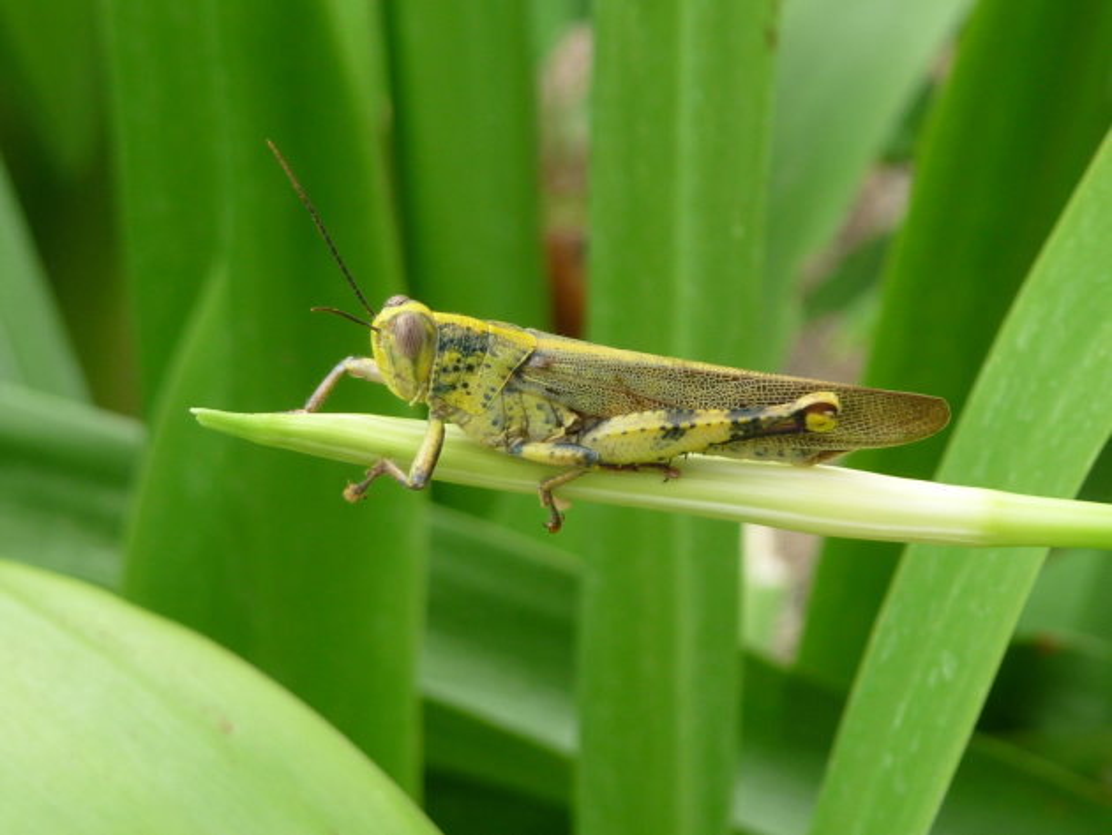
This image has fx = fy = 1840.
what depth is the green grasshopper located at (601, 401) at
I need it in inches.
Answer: 7.7 inches.
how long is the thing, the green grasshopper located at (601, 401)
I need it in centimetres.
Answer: 6.2 centimetres.
